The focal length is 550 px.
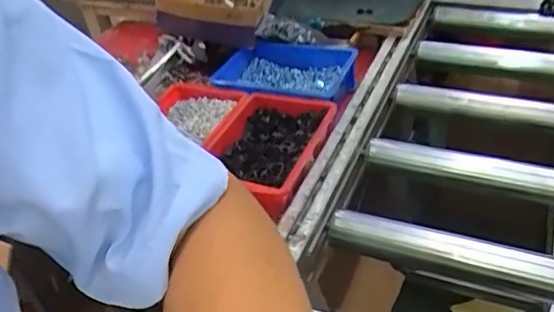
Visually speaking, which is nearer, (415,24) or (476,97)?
(476,97)

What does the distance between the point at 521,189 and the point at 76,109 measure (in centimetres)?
59.5

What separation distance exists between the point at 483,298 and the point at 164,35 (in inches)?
37.43

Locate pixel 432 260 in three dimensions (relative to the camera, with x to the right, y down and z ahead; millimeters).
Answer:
(177, 119, 631)

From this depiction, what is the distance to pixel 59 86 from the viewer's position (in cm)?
26.5

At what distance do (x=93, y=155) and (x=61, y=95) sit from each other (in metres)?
0.033

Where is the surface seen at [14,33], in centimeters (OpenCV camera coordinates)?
(-11.6, -5.4, 24.5)

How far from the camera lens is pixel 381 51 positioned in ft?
3.151

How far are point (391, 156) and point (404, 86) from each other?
169mm

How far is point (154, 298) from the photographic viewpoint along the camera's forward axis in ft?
0.971

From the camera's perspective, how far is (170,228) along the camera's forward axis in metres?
0.289

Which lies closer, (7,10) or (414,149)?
(7,10)

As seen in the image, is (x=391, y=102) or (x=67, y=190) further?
(x=391, y=102)

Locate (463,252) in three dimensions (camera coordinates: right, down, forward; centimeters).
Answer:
(20.5, 10.5, 60.7)

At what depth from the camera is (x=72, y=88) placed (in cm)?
27.0

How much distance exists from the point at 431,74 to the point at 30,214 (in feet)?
2.605

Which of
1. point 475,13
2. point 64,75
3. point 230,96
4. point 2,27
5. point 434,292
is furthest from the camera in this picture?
point 434,292

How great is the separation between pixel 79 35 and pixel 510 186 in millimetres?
585

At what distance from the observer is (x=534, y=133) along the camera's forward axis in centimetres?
81.8

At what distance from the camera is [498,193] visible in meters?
0.723

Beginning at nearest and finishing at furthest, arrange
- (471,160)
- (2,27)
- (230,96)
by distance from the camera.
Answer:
(2,27) < (471,160) < (230,96)

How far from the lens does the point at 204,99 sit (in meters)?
0.829

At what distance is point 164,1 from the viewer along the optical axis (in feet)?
3.020
